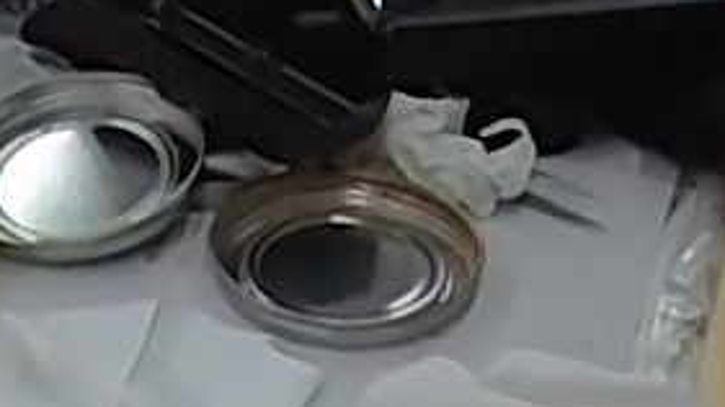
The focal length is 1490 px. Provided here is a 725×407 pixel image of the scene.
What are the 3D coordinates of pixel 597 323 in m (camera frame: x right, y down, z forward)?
(0.068, 0.035, 0.429)

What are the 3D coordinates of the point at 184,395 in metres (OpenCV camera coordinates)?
(-0.045, 0.049, 0.380)

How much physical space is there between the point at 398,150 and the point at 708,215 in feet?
0.337

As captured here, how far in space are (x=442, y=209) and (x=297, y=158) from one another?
4.8cm

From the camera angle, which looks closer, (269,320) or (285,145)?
(269,320)

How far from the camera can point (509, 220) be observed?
46.9cm

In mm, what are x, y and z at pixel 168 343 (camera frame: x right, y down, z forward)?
(-52, 38, 399)

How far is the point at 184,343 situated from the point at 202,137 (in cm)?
9.1

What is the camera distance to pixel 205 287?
422mm

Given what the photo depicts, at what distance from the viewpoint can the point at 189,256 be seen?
43.7 cm

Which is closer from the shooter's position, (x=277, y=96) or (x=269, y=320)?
(x=269, y=320)

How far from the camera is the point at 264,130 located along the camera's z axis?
47.1 cm

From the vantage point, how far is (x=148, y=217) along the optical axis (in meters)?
0.430

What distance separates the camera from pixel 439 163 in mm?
470

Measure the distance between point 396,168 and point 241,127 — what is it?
5.0cm

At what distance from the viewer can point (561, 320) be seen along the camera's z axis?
1.425ft

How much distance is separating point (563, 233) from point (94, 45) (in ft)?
0.540

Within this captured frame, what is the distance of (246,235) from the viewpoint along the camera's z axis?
1.484 ft

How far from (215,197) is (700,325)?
152mm

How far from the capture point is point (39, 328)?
0.393m
